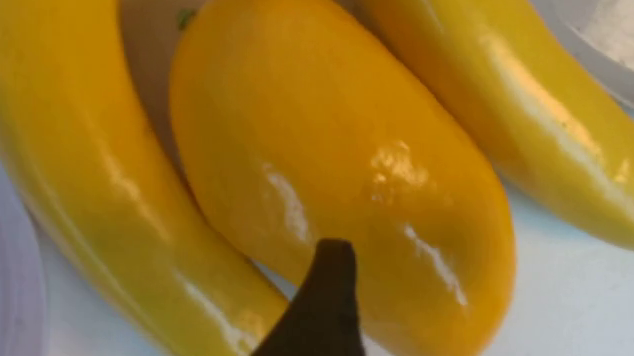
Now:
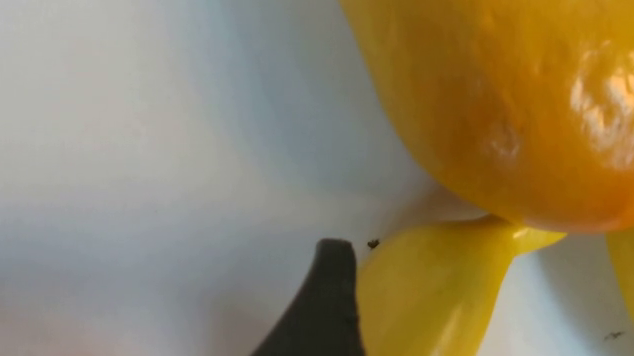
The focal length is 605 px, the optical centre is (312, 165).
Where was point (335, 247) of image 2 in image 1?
on the gripper
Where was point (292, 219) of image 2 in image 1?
out of view
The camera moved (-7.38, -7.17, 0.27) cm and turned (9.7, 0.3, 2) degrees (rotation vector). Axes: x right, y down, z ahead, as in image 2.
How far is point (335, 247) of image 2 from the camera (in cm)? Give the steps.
Match in image 1: it moves with the camera, so can't triangulate
Depth ≈ 11.1 cm
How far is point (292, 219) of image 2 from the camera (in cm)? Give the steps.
Match in image 1: out of view, so can't triangulate
Depth ≈ 16.9 cm
